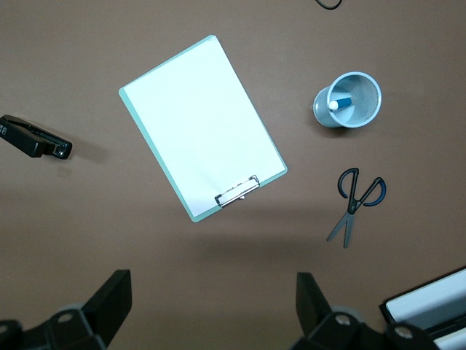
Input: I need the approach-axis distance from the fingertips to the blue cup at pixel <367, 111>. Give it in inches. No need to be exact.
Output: The blue cup at pixel <367, 111> is 13 inches ahead.
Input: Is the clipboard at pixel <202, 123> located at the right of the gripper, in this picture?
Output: no
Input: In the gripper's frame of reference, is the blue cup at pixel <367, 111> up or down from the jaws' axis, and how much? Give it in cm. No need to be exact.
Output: The TCP, moving up or down in the gripper frame to center on the blue cup at pixel <367, 111>, needs to go 13 centimeters up.
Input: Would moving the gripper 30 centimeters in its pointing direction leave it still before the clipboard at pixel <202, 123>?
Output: yes
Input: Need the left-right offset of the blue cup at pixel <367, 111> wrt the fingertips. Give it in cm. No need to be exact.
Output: Best guess: 24 centimeters right.
